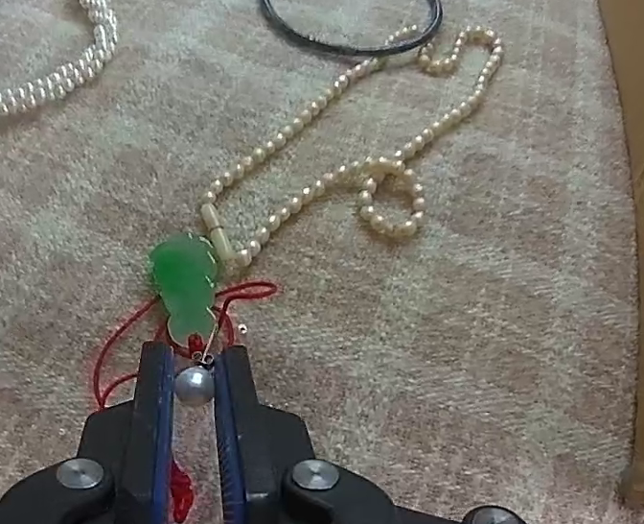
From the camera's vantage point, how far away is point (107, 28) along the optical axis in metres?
0.189

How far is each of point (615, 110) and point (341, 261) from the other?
12.8cm

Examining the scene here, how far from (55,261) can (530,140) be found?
15.1cm

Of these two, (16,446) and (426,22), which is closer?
(16,446)

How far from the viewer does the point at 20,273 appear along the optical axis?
14.2 cm

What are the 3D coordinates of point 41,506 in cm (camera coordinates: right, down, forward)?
(-3.3, 3.2, 6.4)

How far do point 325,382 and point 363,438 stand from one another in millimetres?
17

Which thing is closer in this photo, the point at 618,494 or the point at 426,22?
the point at 618,494

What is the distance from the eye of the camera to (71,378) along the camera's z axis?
0.132 metres

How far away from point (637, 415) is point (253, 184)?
0.417ft

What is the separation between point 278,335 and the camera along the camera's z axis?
0.145m

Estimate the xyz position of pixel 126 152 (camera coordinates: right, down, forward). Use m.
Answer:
(-0.057, -0.032, 0.165)

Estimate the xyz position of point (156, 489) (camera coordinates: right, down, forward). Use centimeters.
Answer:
(-2.1, 3.1, 7.3)

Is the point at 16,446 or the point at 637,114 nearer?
the point at 16,446

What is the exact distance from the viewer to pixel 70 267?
0.145m

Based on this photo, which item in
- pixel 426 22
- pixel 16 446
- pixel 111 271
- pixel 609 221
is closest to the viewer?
pixel 16 446

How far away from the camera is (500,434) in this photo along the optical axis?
139mm

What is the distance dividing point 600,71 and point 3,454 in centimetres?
23.9

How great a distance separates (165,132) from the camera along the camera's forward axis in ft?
0.557

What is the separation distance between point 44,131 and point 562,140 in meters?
0.170

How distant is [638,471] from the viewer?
0.130 m

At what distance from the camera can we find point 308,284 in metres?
0.152

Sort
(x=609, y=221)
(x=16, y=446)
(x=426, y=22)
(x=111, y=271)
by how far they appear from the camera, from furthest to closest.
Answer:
(x=426, y=22) → (x=609, y=221) → (x=111, y=271) → (x=16, y=446)
